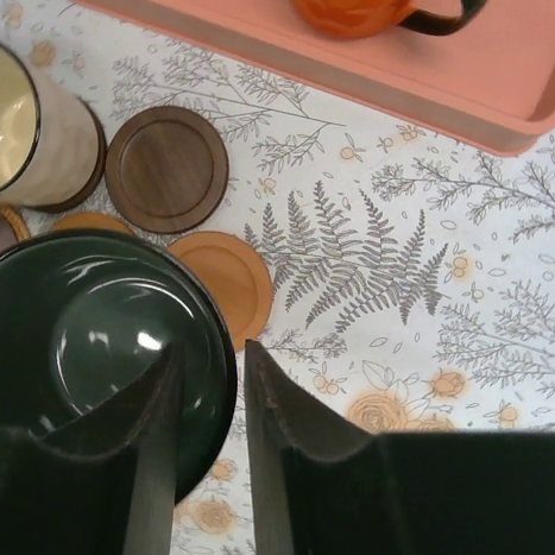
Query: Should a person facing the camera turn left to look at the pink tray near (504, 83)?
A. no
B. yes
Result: B.
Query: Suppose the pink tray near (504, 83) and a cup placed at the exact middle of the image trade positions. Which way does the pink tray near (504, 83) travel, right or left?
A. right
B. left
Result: B.
